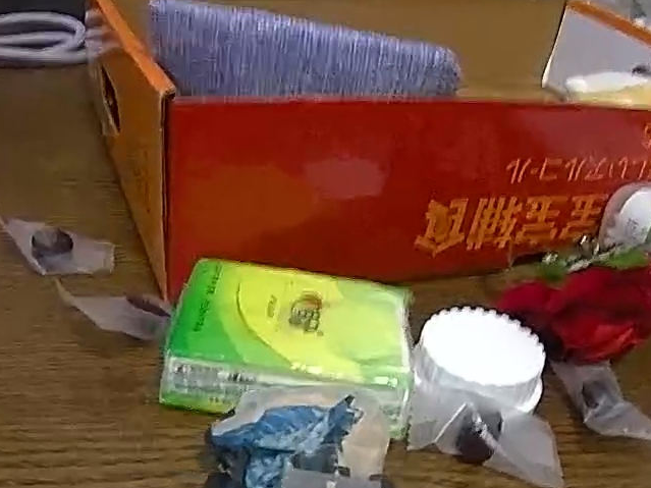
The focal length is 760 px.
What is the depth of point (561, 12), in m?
0.456
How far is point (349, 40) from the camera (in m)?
0.213
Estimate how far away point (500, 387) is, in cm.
20.3
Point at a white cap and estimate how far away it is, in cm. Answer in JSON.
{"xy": [478, 356], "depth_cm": 21.2}
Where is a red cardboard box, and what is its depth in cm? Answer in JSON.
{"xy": [457, 194], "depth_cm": 24.3}
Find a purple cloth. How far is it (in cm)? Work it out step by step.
Position in the image: (295, 56)
Opposite edges: (150, 42), (459, 84)
Apparent size = √((459 - 150)² + (84 - 42)²) = 312 px
Real size ≈ 9.6 cm
Depth = focal length · real size / apparent size = 760 · 9.6 / 312 = 23.4 cm
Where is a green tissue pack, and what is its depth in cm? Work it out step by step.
Position in the image: (286, 330)
Opposite edges: (166, 331), (410, 362)
Apparent size = √((410 - 166)² + (362 - 331)²) = 246 px
Real size ≈ 6.6 cm
Depth = focal length · real size / apparent size = 760 · 6.6 / 246 = 20.4 cm
